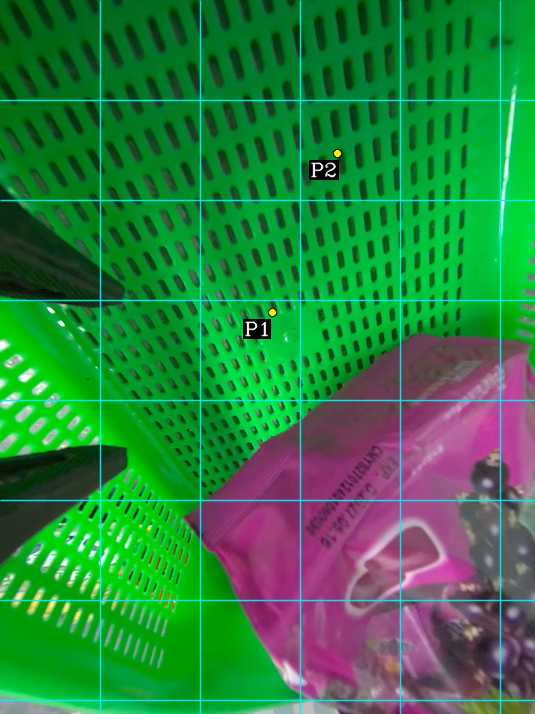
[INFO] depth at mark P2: 12.4 centimeters
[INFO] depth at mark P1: 15.3 centimeters
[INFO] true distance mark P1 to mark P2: 7.0 centimeters
